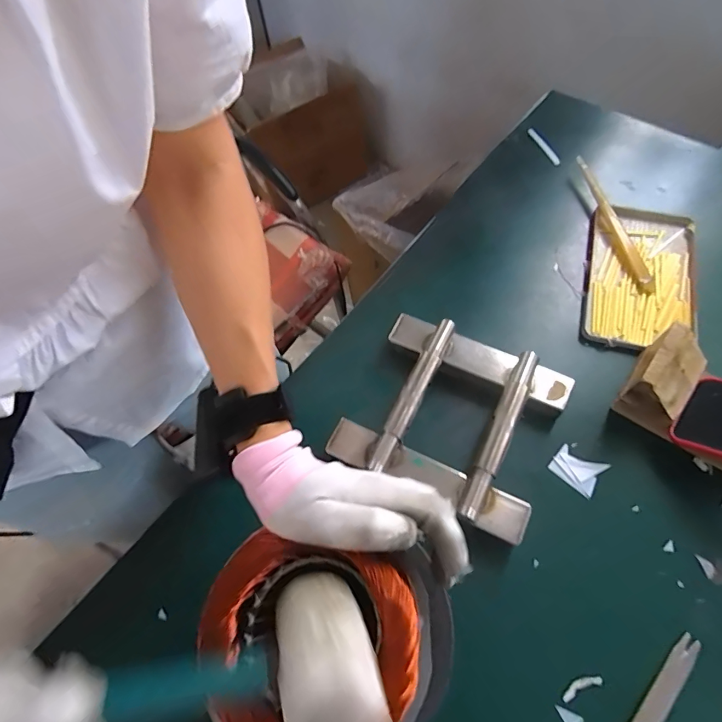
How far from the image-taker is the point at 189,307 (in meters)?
0.317

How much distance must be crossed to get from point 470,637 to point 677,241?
1.685 feet

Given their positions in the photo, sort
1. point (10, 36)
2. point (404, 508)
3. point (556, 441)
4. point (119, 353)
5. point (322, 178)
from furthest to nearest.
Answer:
1. point (322, 178)
2. point (556, 441)
3. point (119, 353)
4. point (404, 508)
5. point (10, 36)

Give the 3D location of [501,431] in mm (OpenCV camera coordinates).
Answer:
(132, 66, 407)

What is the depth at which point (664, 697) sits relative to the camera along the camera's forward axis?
1.112 feet

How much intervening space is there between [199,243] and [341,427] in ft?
0.731

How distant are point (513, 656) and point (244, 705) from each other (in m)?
0.239

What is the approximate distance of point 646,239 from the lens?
540 millimetres

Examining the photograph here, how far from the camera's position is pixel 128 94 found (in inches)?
7.86

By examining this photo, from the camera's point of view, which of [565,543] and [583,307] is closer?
[565,543]

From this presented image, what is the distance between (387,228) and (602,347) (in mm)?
600

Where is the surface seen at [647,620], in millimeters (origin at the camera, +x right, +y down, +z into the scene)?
(242, 219, 360)

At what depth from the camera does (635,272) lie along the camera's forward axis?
1.690 feet

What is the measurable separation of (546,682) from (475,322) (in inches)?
13.92

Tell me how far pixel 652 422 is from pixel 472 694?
29.9 centimetres

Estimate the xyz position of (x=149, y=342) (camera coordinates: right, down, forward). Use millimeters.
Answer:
(-167, -14, 347)

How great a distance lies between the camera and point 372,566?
0.270m

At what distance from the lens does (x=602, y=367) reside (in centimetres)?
47.7

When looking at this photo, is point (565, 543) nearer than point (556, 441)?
Yes

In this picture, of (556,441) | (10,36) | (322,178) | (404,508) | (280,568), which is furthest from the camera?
(322,178)

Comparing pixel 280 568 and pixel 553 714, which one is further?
pixel 553 714

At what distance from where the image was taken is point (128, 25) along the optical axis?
0.180 meters

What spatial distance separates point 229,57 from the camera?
23.8cm
